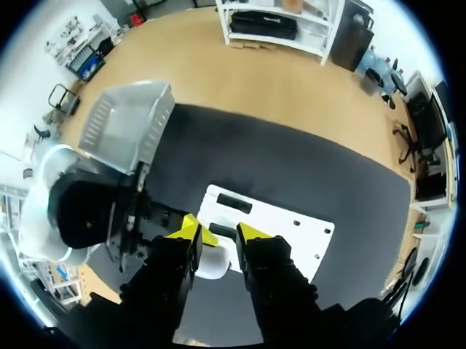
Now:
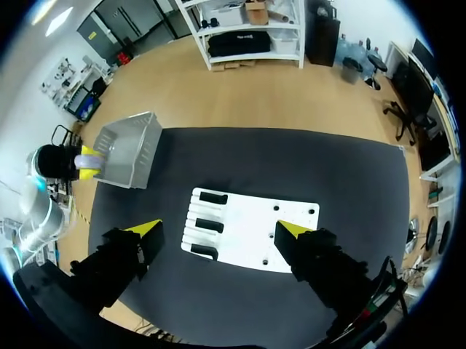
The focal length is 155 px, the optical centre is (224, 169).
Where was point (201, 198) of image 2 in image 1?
[219, 201]
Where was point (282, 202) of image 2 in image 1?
[303, 217]
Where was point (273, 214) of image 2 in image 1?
[294, 229]
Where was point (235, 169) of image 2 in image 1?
[260, 172]
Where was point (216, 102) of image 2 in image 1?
[229, 80]
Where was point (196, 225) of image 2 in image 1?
[210, 230]
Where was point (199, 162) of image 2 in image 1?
[218, 154]
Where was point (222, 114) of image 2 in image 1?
[233, 93]
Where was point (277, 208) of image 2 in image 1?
[297, 223]
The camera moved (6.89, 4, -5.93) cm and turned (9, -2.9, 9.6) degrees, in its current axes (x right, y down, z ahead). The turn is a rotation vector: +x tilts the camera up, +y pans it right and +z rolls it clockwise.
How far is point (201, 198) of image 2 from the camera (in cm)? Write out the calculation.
Match in image 1: (219, 201)
Lens distortion: small
Without the rotation = (219, 201) rotated by (-9, 2.9, -9.6) degrees = (235, 227)
Shift in x = 235 - 201 = 34 px
Pixels from centre = 235 - 224 = 11 px
Depth = (focal length × move right - pixels from centre × move ahead) / shift = (155 × 6.89 - 11 × (-5.93)) / 34 = (1067.95 - (-65.23)) / 34 = 1133.18 / 34 = 33.3 cm
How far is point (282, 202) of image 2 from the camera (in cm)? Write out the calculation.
Match in image 1: (303, 217)
Lens distortion: too large to triangulate
Depth by eye ≈ 31.1 cm
